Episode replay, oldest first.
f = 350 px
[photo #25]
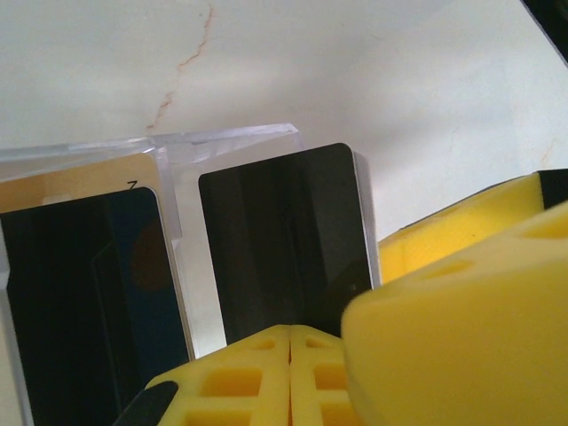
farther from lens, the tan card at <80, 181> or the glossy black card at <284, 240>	The tan card
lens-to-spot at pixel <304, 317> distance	9.0 centimetres
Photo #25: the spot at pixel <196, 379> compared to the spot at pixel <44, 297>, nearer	The spot at pixel <196, 379>
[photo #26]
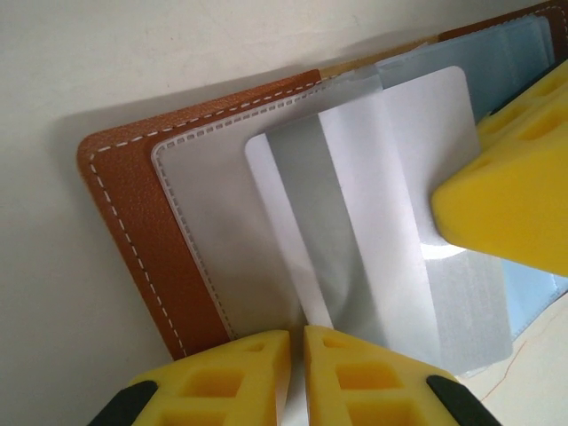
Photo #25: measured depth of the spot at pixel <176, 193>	13.5 centimetres
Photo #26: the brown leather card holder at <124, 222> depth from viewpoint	7.6 centimetres
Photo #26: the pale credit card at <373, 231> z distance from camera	9.1 centimetres
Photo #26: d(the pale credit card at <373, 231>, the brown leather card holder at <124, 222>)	6.0 centimetres
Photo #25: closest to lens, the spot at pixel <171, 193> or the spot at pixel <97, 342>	The spot at pixel <97, 342>
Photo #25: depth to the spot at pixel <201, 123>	14.2 centimetres
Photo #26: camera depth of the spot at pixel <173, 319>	8.3 centimetres
